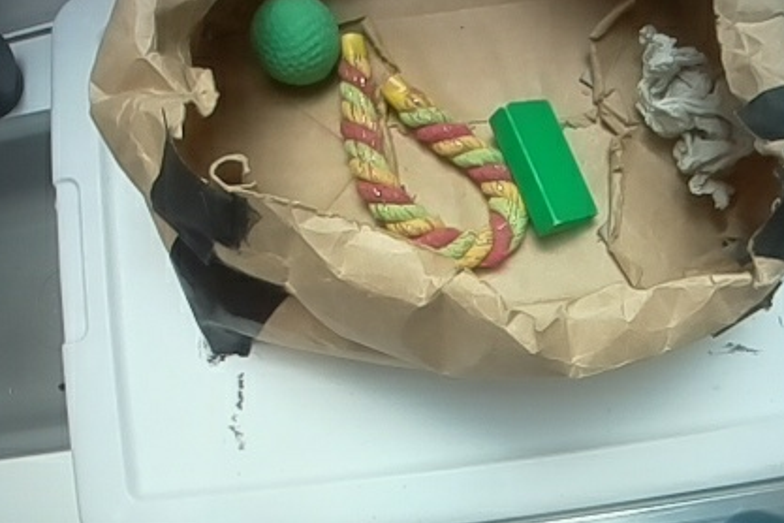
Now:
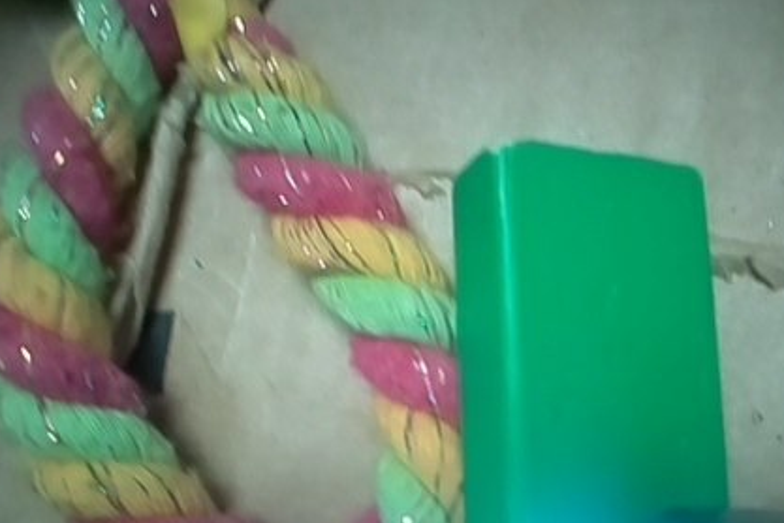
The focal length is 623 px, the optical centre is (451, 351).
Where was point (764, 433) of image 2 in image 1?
[585, 165]
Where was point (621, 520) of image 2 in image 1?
[558, 185]
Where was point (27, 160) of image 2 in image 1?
[359, 142]
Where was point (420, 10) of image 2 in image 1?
[447, 73]
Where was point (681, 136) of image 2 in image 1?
[538, 93]
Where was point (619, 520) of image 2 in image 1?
[557, 185]
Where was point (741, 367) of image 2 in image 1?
[573, 150]
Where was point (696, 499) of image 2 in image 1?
[573, 178]
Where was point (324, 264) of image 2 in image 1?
[459, 150]
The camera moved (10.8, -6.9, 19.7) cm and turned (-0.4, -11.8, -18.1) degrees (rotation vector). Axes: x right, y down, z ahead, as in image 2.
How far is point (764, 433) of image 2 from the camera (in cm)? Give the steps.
In image 1: (585, 165)
Lens distortion: small
With the camera's turn undone = (585, 165) rotated by (0.4, 11.8, 18.1) degrees = (784, 222)
Shift in y = 222 − 433 = -211 px
Pixels from centre = 222 − 351 = -129 px
Depth = (focal length × move down − pixels from centre × move ahead) / shift = (623 × (-6.9) − (-129) × 19.7) / (-211) = (-4298.7 − (-2541.3)) / (-211) = -1757.4 / (-211) = 8.3 cm
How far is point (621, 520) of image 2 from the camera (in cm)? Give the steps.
In image 1: (558, 185)
Lens distortion: small
With the camera's turn undone = (558, 185) rotated by (0.4, 11.8, 18.1) degrees = (747, 234)
Shift in y = 234 − 520 = -286 px
Pixels from centre = 234 − 351 = -117 px
Depth = (focal length × move down − pixels from centre × move ahead) / shift = (623 × (-6.9) − (-117) × 19.7) / (-286) = (-4298.7 − (-2304.9)) / (-286) = -1993.8 / (-286) = 7.0 cm
